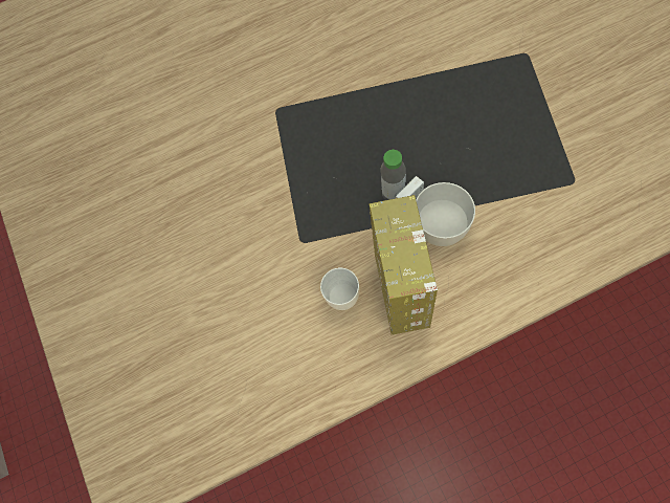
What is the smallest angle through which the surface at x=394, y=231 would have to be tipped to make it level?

0 deg

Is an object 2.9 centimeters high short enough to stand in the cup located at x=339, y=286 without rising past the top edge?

Yes

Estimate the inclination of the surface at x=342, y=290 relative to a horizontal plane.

0 deg

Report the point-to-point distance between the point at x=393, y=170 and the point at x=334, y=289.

23.0 centimeters

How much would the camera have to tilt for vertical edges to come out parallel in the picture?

69 deg

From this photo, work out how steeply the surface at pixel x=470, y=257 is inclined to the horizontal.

0 deg

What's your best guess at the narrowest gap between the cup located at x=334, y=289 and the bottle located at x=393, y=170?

16.4 centimeters

